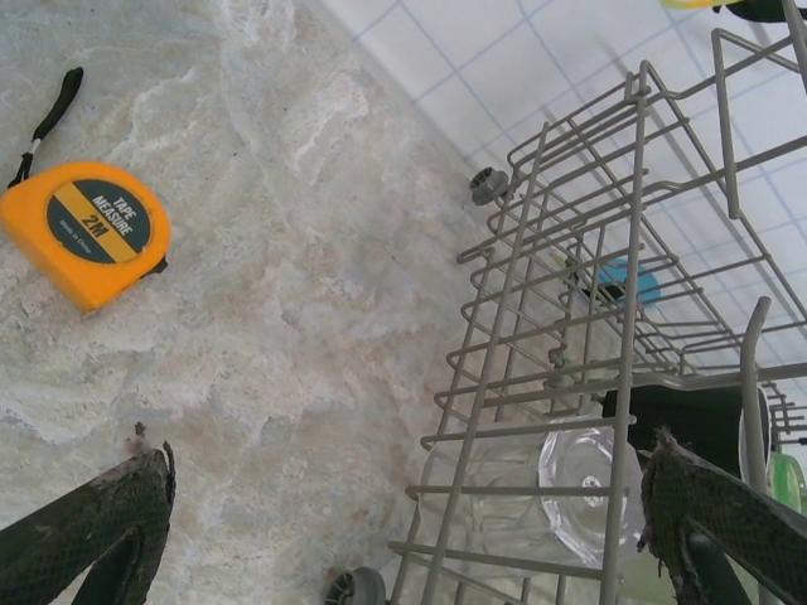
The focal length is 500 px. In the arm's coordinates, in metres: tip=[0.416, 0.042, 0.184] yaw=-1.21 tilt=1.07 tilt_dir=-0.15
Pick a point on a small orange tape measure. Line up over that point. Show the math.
Small orange tape measure: pixel (88, 223)
Spot straight below the gripper: (146, 493)
Gap right in the picture ≈ -0.050 m
Gap up in the picture ≈ 0.111 m
Picture right, in the arm's axes = (cos(yaw), sin(yaw)) = (cos(-1.21), sin(-1.21)) = (0.353, -0.936)
Picture up, in the arm's axes = (-sin(yaw), cos(yaw)) = (0.936, 0.353)
Move = gap right × picture right + gap up × picture up = -0.050 × (0.353, -0.936) + 0.111 × (0.936, 0.353) = (0.086, 0.086) m
Target = tip + move = (0.416, 0.042) + (0.086, 0.086) = (0.502, 0.128) m
Length of the move = √(0.086² + 0.086²) = 0.122 m
Lined up before moving (within 0.02 m)? 0.122 ≥ 0.02, so no
